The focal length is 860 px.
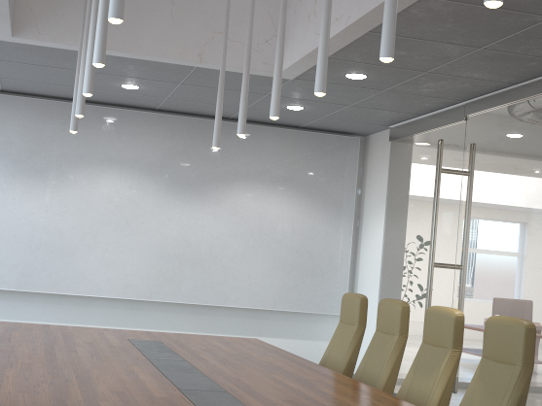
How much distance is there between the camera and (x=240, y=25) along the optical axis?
8575mm

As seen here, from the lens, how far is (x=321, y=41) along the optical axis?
5.25 m

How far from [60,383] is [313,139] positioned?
26.2 feet

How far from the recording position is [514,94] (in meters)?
8.48

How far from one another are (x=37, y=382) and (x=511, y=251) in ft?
17.5

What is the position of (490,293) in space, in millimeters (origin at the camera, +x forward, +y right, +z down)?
(8550, 2141, 891)

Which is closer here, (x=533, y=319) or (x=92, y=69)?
(x=92, y=69)

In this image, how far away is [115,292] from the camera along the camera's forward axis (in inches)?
436

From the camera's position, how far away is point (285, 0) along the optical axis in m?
6.25

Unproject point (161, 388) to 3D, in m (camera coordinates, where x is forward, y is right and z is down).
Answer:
(4.42, -0.57, 0.96)

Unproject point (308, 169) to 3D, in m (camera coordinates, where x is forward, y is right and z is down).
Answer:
(11.86, 0.51, -0.46)

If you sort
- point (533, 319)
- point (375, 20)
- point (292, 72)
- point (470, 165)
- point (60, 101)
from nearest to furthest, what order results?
point (375, 20) < point (533, 319) < point (292, 72) < point (470, 165) < point (60, 101)

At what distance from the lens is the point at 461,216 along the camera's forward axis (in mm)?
9283

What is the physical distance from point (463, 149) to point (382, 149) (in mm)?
2309

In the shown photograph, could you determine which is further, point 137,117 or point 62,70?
point 137,117

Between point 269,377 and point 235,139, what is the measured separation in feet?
21.8

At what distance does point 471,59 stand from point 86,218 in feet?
18.1

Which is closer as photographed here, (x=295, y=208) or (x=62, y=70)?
(x=62, y=70)

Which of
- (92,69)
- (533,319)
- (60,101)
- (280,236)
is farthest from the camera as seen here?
(280,236)

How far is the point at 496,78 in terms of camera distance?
8.23 m

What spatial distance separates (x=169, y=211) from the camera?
11.3m

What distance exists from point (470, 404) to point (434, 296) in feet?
15.4

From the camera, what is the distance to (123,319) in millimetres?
11276
